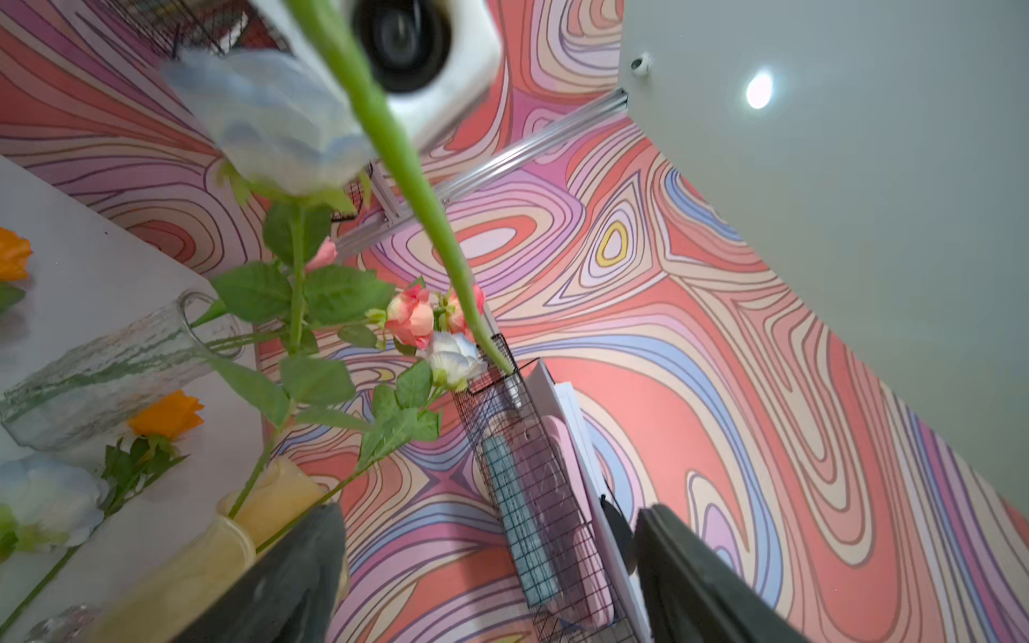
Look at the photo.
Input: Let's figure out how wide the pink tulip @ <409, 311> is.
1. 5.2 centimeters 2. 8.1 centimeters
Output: 1
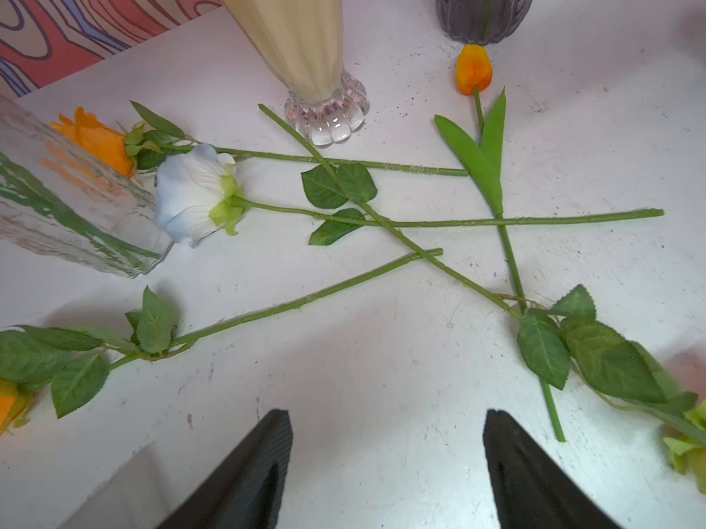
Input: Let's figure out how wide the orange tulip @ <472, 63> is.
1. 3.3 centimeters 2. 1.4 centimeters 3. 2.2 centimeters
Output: 1
